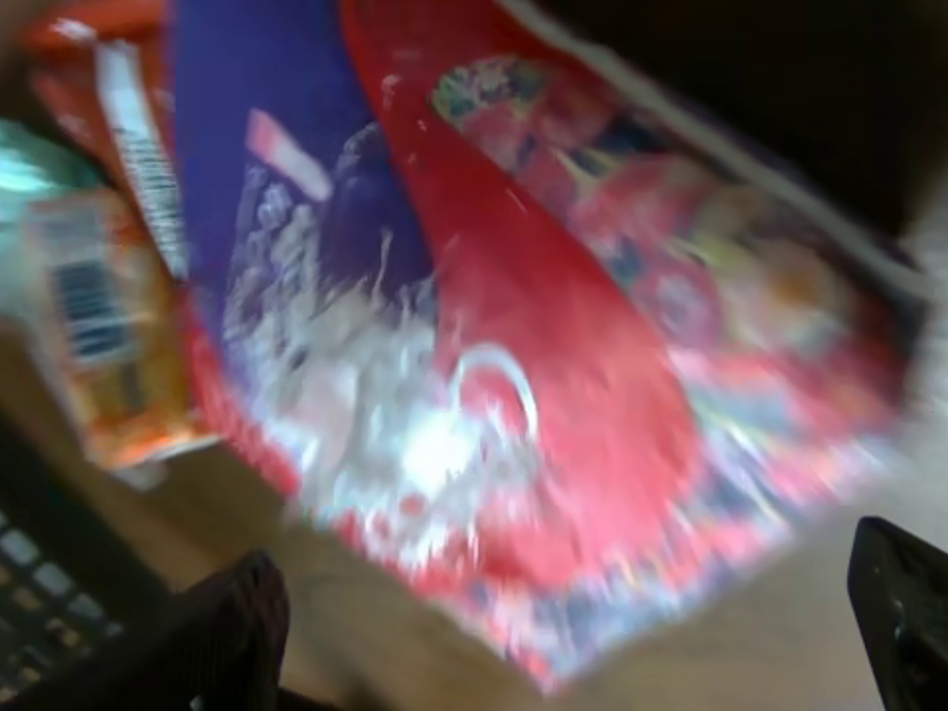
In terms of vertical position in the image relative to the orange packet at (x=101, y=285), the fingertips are further down.
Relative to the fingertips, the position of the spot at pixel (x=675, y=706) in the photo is lower.
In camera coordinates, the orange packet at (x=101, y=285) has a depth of 16.8 cm.
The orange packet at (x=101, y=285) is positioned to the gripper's left.
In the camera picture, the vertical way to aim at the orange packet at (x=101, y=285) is up.
